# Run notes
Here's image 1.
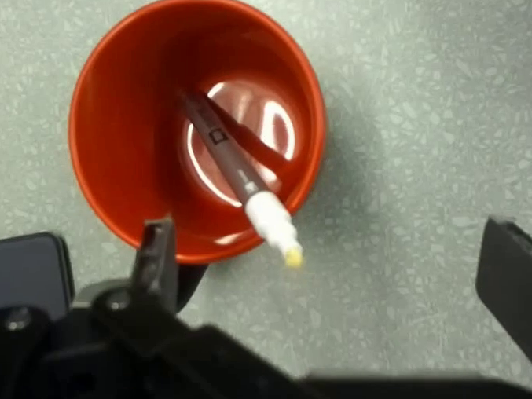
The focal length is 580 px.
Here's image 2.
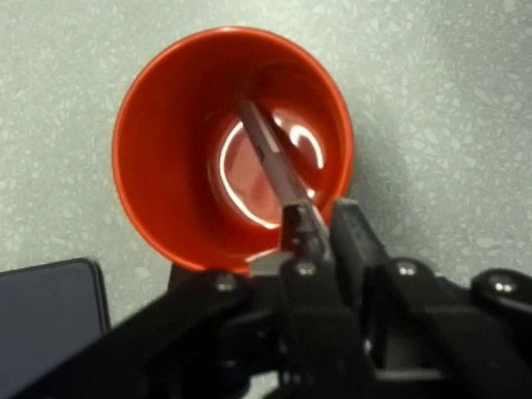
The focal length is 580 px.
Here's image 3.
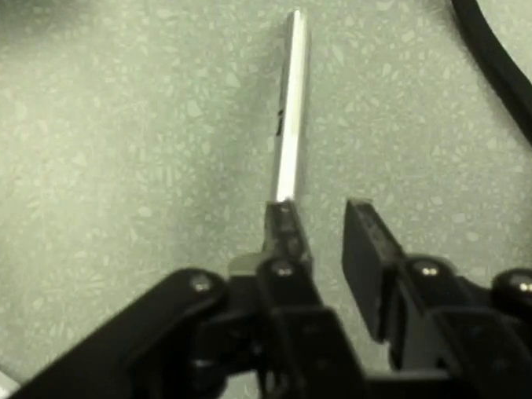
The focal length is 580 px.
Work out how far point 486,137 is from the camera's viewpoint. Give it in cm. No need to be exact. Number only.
27

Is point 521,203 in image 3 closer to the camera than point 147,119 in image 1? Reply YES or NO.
NO

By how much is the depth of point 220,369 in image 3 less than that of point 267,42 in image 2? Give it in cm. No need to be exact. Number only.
7

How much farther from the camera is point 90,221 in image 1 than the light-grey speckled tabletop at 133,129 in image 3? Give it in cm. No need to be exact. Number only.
4

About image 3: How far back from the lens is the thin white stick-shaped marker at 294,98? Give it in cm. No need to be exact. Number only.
25

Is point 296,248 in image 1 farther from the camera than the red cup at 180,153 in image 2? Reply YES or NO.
NO

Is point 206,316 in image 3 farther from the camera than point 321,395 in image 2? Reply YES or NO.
YES

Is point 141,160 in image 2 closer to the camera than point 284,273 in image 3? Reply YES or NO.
NO

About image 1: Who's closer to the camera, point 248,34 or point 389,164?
point 248,34

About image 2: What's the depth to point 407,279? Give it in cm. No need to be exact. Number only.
13

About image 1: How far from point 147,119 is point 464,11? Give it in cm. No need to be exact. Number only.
14

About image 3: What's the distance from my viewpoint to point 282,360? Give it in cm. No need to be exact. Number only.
9

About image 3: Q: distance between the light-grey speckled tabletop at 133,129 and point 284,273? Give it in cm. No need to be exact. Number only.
14

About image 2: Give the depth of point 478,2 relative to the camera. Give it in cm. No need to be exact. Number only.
26

